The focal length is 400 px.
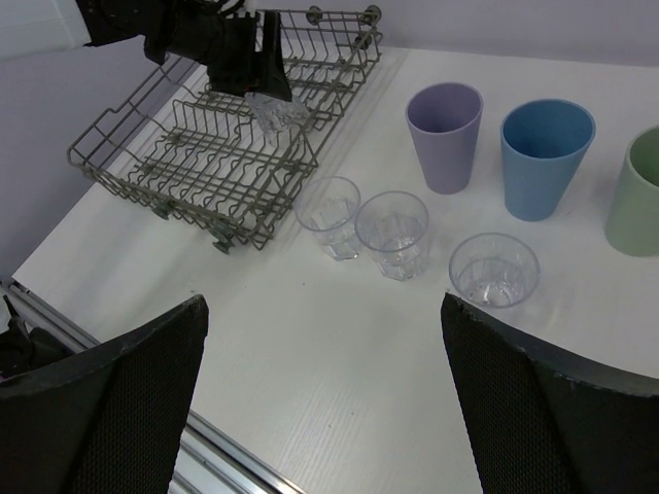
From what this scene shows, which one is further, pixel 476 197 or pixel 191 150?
pixel 191 150

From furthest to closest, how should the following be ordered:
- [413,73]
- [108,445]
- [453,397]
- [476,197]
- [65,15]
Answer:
[413,73], [476,197], [453,397], [65,15], [108,445]

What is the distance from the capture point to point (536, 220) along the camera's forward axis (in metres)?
0.493

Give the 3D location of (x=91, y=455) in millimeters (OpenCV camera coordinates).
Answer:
(-45, 40, 76)

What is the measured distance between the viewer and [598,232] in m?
0.465

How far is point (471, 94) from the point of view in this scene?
1.530 feet

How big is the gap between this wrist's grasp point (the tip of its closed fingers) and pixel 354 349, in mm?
345

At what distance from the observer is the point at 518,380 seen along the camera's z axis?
0.292 ft

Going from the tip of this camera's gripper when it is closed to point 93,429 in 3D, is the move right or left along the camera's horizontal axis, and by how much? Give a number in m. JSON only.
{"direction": "left", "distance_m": 0.043}

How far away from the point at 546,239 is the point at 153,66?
0.856m

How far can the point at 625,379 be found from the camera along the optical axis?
7.3cm

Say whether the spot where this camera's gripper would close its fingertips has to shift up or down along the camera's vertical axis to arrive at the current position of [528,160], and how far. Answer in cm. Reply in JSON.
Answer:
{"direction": "up", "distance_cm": 10.8}

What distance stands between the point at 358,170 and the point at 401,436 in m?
0.376

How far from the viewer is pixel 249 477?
43.8 centimetres

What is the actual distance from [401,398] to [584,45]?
57.6 centimetres

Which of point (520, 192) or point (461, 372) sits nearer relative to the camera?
point (461, 372)

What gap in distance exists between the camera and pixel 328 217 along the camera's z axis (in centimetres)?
55.6

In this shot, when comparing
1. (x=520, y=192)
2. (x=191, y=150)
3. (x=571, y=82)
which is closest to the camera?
(x=520, y=192)

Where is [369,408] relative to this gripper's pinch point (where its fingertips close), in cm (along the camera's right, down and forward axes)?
(4.7, 15.5, 29.1)

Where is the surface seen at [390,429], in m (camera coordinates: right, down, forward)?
(0.066, 0.192, 0.422)

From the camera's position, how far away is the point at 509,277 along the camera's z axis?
457 mm

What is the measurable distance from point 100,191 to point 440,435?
0.734 meters

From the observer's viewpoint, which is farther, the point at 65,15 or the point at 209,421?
the point at 209,421

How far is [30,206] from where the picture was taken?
765mm

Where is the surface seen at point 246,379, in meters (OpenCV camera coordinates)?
(-0.101, 0.163, 0.497)

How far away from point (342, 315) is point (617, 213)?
319mm

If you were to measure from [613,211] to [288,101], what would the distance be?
0.433m
